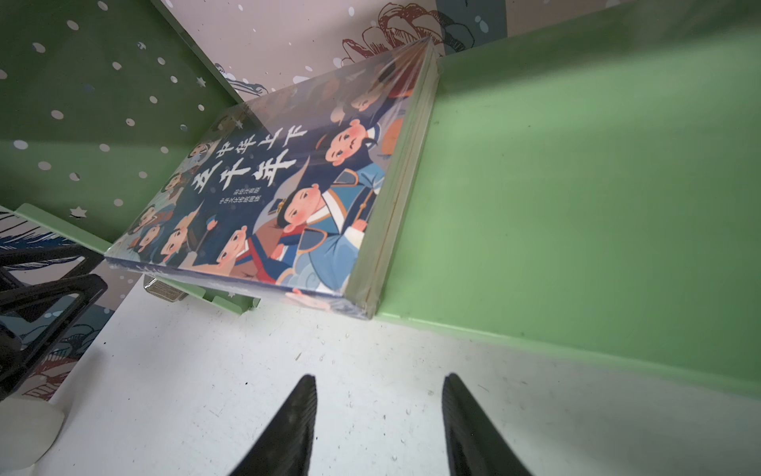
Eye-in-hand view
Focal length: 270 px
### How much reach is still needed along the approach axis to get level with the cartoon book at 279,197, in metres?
0.08 m in the pointing direction.

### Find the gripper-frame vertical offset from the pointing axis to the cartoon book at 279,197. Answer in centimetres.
It's 4 cm up in the gripper's frame.

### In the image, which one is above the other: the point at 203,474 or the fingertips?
In the image, the fingertips are above the point at 203,474.

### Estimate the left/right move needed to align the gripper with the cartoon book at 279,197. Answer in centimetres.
Just about 5 cm left.

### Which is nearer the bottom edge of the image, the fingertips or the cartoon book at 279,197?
The fingertips are closer to the bottom edge than the cartoon book at 279,197.

